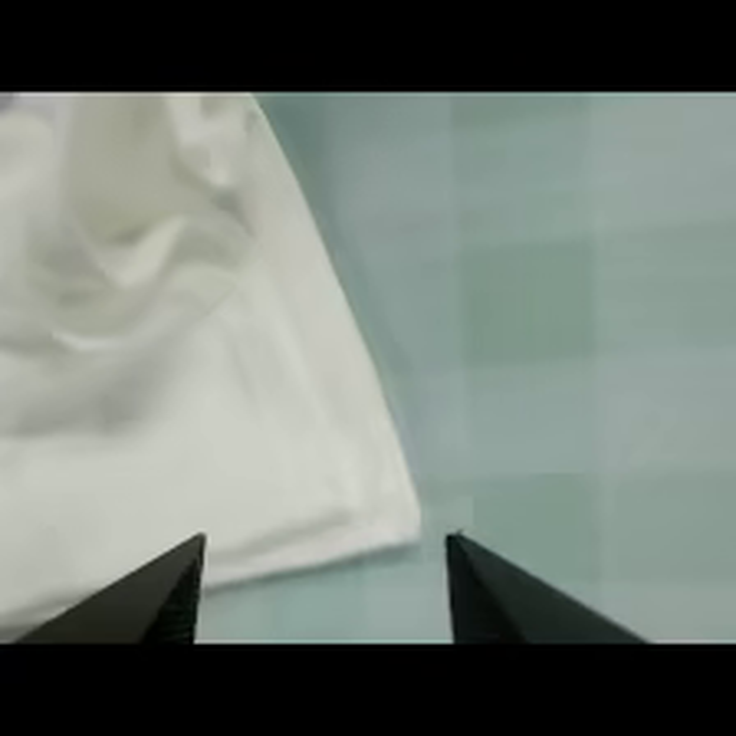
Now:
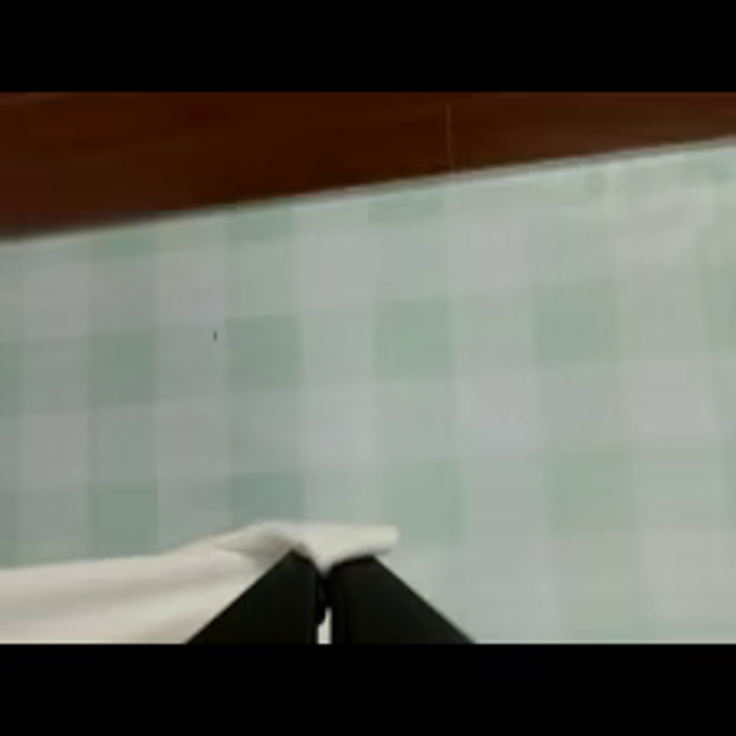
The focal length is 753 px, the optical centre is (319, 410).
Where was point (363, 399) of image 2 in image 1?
out of view
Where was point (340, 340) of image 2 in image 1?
out of view
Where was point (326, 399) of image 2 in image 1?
out of view
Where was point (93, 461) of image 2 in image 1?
out of view
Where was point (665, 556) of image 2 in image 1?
[668, 168]
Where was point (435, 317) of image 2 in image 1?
out of view
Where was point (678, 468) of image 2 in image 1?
out of view
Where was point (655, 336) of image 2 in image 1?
out of view
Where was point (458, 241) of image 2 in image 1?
out of view
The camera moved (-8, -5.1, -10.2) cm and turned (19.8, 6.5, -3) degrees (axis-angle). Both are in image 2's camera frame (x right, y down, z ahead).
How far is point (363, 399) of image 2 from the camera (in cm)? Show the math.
Same point in image 1: out of view, so can't triangulate
Estimated depth: about 37.4 cm
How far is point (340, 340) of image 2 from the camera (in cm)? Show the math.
Same point in image 1: out of view, so can't triangulate
Estimated depth: about 38.1 cm
